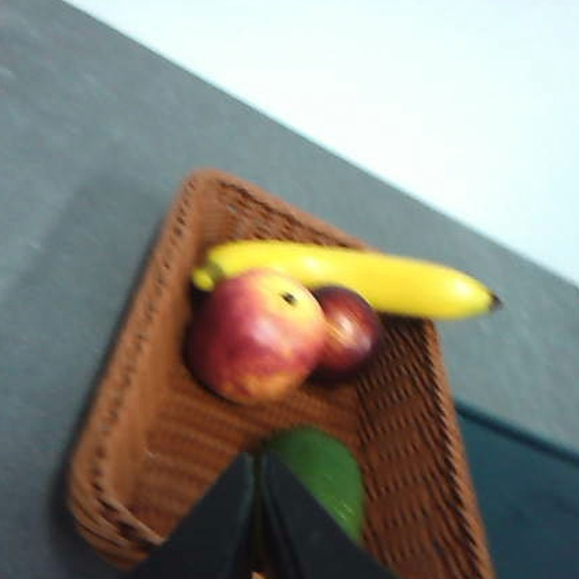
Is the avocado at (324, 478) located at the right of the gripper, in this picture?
Yes
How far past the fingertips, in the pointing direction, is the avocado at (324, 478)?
12.6 centimeters from the fingertips.
